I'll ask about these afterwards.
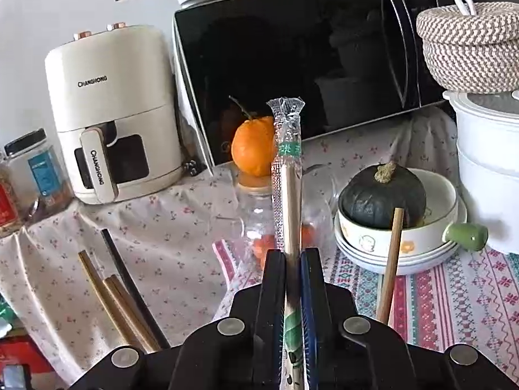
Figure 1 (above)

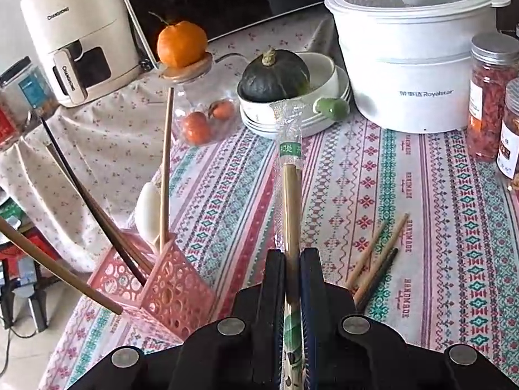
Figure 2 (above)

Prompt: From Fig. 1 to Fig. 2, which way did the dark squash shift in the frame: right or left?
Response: Left.

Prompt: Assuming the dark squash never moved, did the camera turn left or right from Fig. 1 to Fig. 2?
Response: Right.

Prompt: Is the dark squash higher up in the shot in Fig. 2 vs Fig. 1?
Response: Yes.

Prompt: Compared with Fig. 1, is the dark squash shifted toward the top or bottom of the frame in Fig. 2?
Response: Top.

